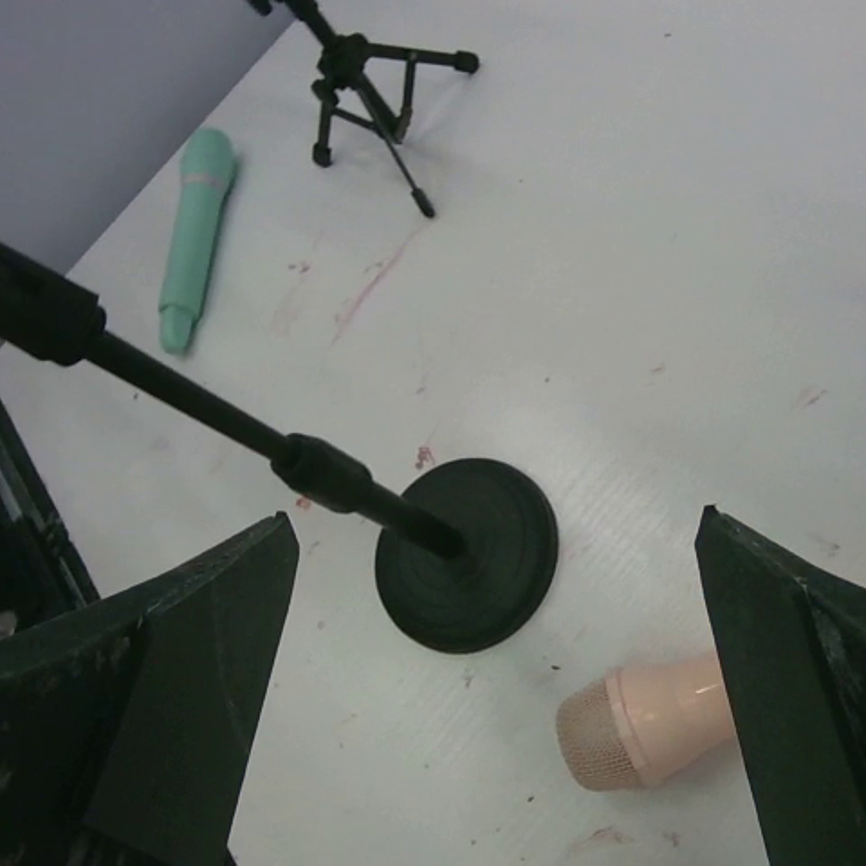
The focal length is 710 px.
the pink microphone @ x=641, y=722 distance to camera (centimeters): 28.3
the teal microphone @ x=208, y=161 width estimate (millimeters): 35
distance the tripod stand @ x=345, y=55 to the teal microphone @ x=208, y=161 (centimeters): 21.8
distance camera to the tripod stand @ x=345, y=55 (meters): 0.502
